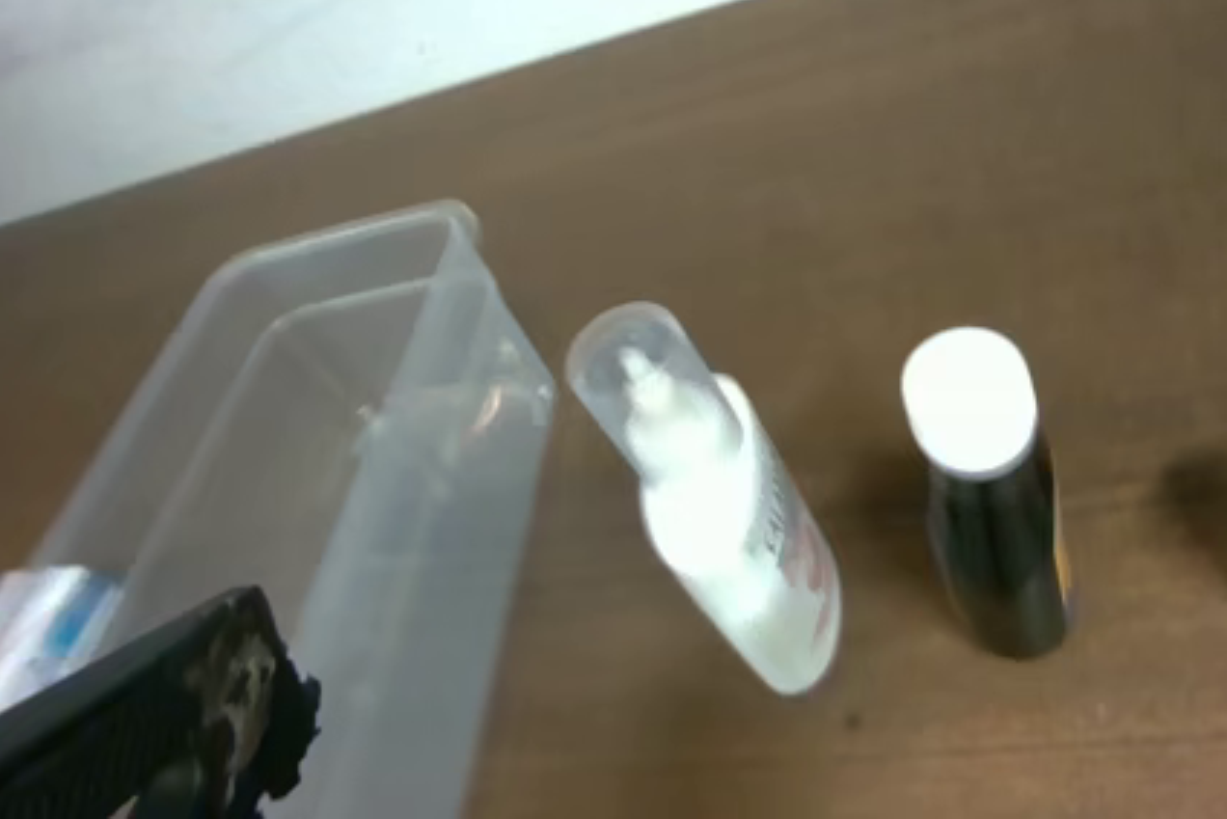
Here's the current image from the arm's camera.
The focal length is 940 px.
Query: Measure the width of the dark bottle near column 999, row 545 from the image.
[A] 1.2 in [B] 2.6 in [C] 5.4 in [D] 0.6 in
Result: A
